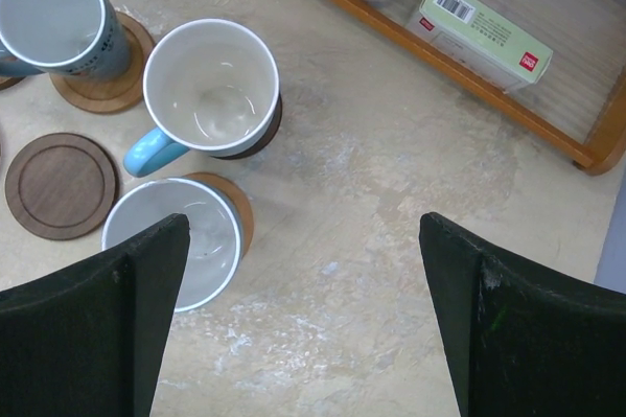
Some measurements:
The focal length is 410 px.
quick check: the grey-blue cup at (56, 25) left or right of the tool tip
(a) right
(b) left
(b) left
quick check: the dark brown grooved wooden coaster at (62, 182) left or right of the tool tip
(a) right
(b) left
(b) left
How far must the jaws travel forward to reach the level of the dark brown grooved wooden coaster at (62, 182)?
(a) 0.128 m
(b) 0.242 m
(a) 0.128 m
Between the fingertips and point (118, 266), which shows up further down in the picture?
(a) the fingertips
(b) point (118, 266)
(b) point (118, 266)
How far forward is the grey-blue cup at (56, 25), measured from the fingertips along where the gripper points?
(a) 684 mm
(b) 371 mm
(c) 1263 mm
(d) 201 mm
(d) 201 mm
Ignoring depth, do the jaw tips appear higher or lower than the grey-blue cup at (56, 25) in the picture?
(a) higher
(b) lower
(b) lower
